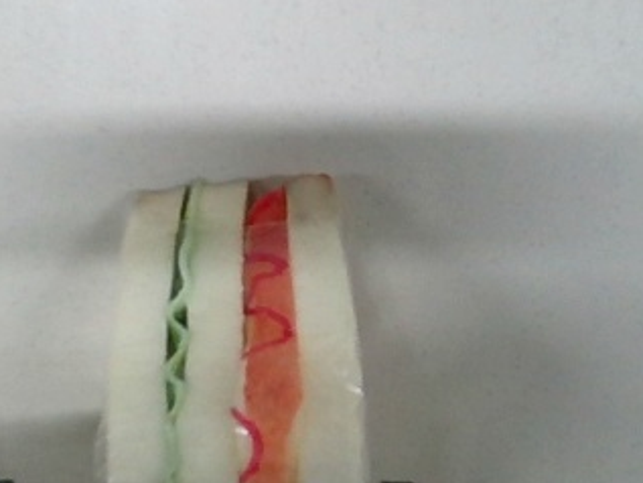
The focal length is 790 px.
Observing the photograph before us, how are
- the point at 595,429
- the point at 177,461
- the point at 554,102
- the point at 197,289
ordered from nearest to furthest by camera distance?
the point at 177,461, the point at 197,289, the point at 554,102, the point at 595,429

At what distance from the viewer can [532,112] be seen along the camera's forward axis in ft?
0.613

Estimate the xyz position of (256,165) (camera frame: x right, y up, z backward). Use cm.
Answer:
(-1.5, 1.8, -18.3)

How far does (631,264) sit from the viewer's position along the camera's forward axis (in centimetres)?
19.9

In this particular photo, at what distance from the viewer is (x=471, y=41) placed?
0.181 meters

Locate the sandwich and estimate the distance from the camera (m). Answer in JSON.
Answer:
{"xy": [238, 449], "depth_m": 0.145}

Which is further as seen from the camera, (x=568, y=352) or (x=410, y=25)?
(x=568, y=352)

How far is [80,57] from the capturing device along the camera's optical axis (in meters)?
0.172

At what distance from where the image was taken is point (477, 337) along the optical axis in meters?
0.199

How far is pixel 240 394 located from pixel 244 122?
64 millimetres

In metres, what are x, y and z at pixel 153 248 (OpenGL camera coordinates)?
(-0.037, -0.002, -0.172)

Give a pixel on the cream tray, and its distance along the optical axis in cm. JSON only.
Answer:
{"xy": [619, 122], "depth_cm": 19.0}

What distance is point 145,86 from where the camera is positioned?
0.175 m

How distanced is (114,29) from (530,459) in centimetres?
14.9

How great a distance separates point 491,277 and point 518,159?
2.9cm

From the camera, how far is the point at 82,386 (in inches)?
7.48

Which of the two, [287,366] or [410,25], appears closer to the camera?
[287,366]

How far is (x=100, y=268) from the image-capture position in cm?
18.4

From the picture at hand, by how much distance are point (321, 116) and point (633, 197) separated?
78 mm
